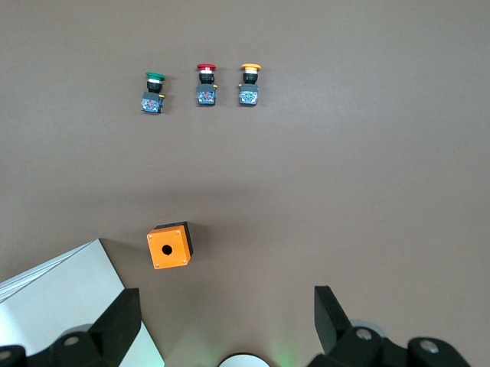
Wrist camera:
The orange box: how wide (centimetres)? 8.5
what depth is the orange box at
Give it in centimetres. 61.0
